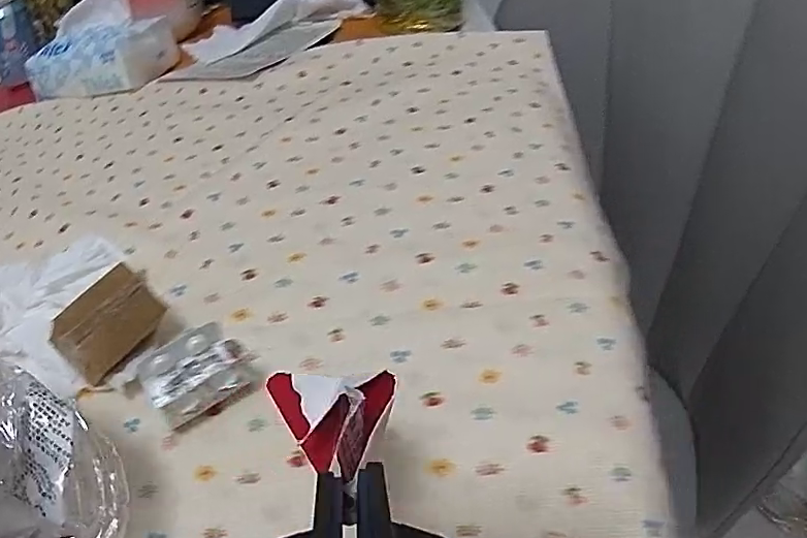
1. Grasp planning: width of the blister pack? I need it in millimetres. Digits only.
43
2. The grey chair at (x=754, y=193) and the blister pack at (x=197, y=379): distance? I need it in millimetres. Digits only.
459
